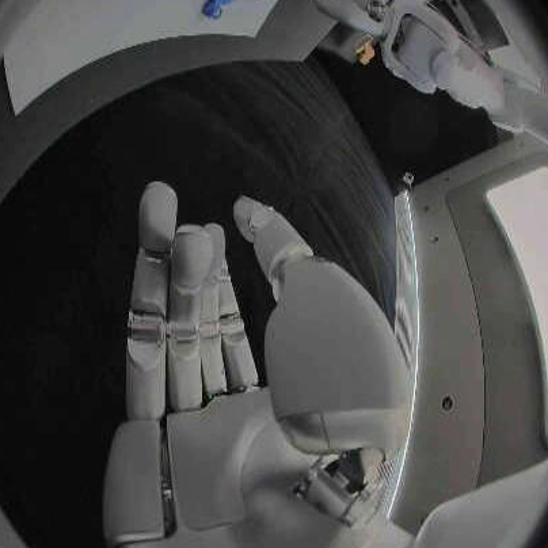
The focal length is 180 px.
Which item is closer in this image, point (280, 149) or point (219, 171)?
point (219, 171)

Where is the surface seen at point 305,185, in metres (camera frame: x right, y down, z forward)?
(0.186, -0.407, 1.003)

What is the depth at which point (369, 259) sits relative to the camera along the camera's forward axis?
54.70 inches

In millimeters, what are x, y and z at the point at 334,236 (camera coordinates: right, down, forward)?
(374, -185, 1098)

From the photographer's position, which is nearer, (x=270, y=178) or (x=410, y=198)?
(x=270, y=178)

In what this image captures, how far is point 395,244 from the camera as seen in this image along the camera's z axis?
2005 mm

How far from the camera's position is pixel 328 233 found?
1.064 m

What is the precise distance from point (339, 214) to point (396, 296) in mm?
1111

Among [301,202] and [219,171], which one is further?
[301,202]

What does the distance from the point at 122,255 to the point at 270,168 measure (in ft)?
2.317

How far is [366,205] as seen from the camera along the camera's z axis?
5.111 feet

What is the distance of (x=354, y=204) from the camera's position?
1.378 m

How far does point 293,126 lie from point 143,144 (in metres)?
0.898

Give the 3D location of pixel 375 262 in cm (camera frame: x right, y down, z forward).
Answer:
(86.9, -8.5, 145.3)

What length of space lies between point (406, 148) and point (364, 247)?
171.7 cm

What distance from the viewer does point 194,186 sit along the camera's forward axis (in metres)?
0.590

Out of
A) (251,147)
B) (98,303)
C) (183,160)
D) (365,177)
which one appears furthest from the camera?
(365,177)

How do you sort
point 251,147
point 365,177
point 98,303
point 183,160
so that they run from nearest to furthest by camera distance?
point 98,303 < point 183,160 < point 251,147 < point 365,177

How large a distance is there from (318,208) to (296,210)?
7.82 inches

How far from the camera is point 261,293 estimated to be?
0.698 metres

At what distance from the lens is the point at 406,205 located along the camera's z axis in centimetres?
223.0

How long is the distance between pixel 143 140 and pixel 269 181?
1.822 ft

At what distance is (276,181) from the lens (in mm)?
855
